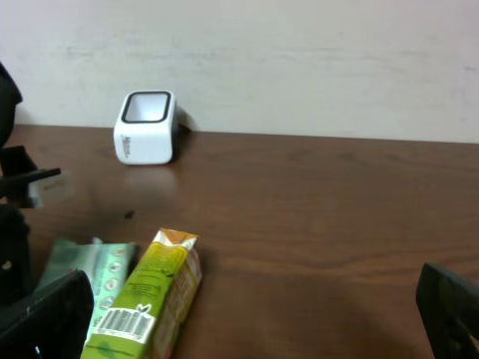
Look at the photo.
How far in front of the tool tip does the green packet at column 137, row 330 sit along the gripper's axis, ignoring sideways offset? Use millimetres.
73 millimetres
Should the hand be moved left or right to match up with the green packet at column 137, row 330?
Left
